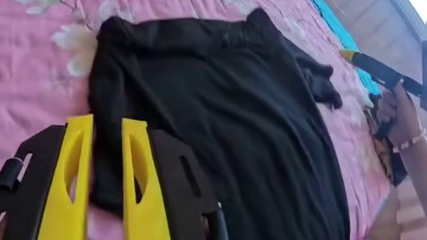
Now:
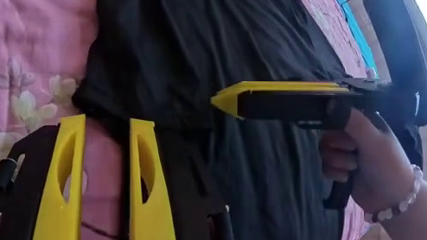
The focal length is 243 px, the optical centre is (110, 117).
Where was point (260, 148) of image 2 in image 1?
[254, 189]
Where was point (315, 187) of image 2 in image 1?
[316, 199]
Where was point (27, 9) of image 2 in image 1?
[31, 124]
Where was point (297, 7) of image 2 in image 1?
[270, 29]
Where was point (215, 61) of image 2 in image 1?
[202, 123]
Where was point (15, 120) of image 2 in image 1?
hidden
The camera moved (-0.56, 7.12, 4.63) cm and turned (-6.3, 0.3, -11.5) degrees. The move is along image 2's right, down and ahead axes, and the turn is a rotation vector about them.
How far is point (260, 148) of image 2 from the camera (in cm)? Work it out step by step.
Match in image 1: (254, 189)
Lens distortion: too large to triangulate
Depth ~ 27.9 cm
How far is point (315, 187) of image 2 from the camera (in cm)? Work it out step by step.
Match in image 1: (316, 199)
Lens distortion: too large to triangulate
Depth ~ 30.2 cm
